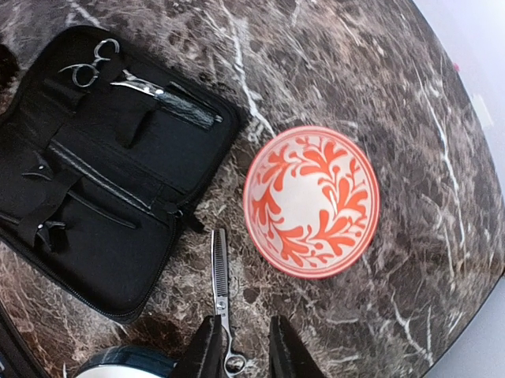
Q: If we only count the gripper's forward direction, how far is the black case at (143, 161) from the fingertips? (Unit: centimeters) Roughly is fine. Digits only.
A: 15
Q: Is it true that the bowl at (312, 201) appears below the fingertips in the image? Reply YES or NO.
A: NO
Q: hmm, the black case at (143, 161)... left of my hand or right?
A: left
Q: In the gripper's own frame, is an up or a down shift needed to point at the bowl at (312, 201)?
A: down
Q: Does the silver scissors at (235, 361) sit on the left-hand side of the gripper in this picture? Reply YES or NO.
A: YES
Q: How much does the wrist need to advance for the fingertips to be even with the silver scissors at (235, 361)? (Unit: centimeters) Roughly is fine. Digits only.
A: 7
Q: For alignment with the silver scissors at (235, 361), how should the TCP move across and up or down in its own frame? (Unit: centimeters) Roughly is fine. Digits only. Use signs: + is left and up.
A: (1, -17)
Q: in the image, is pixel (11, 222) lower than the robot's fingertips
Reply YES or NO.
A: NO
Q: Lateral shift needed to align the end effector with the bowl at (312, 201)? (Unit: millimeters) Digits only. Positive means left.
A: -60
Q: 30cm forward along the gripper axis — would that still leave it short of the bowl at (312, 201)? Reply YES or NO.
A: NO
